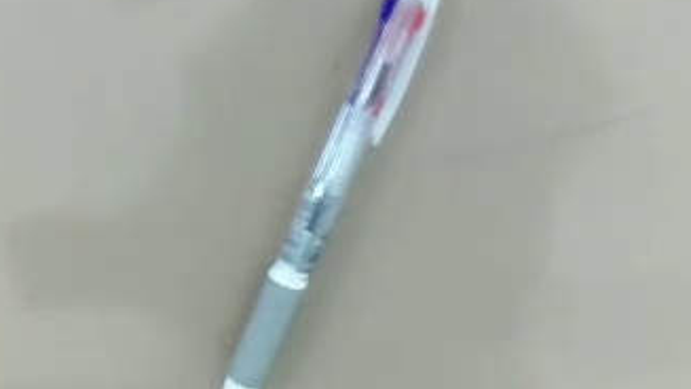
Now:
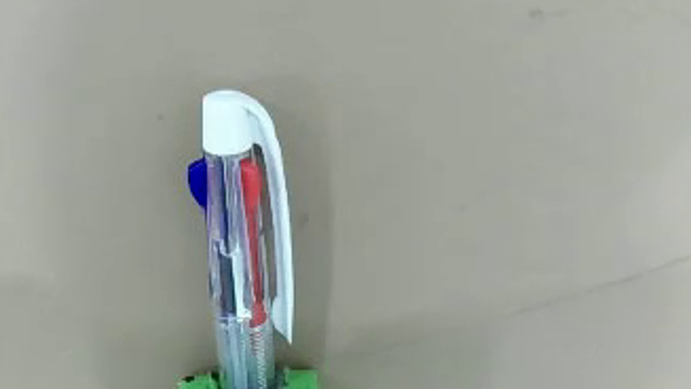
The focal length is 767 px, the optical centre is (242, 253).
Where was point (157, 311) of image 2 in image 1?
[234, 116]
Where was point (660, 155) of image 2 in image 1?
[579, 44]
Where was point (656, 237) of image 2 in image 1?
[579, 107]
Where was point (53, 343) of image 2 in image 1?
[152, 137]
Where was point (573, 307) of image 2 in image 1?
[523, 154]
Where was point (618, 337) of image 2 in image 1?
[556, 187]
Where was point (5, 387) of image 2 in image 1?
[103, 176]
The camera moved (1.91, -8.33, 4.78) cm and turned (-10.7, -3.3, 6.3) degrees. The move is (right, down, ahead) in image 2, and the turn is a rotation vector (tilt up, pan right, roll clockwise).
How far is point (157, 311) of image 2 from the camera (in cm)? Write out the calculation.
Match in image 1: (234, 116)
Lens distortion: small
Without the rotation = (234, 116) rotated by (10.7, 3.3, -6.3) degrees = (255, -39)
Parallax in y = -39 - 311 = -350 px
Pixels from centre = -39 - 253 = -292 px
Depth = (focal length × move down - pixels from centre × move ahead) / parallax = (767 × (-8.33) - (-292) × 4.78) / (-350) = (-6389.11 - (-1395.76)) / (-350) = -4993.35 / (-350) = 14.3 cm
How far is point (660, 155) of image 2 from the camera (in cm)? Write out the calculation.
Match in image 1: (579, 44)
Lens distortion: too large to triangulate
Estimated depth ≈ 12.2 cm
